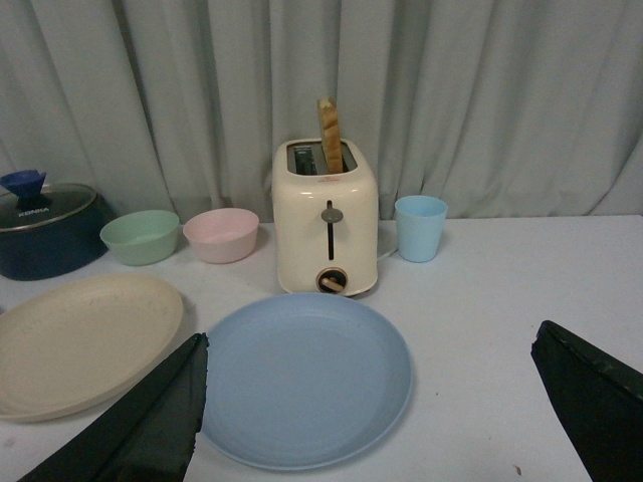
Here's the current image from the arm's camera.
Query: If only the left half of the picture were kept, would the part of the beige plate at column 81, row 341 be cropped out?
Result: no
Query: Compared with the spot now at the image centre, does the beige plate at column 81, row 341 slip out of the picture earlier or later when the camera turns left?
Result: later
